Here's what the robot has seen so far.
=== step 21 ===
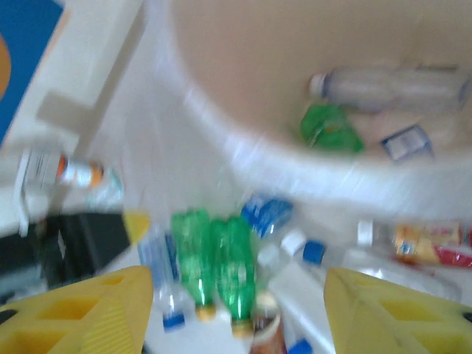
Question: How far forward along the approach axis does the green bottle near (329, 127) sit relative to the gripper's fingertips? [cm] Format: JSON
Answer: {"answer_cm": 28.2}

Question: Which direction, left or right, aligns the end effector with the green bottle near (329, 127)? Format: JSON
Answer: {"answer": "right"}

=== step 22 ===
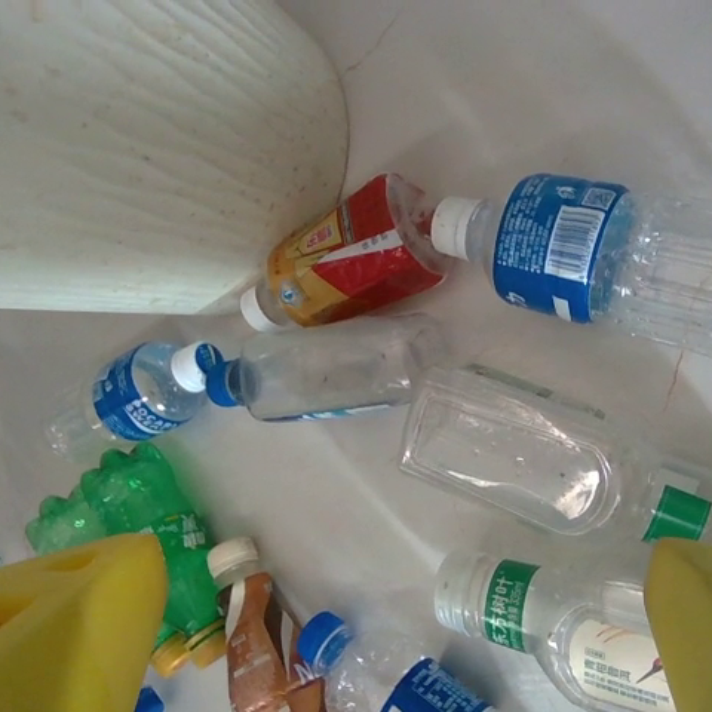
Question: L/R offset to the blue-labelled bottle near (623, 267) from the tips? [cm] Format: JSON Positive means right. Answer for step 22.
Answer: {"right_cm": 8.9}

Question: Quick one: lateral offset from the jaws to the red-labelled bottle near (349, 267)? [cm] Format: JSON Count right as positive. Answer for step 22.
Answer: {"right_cm": -2.9}

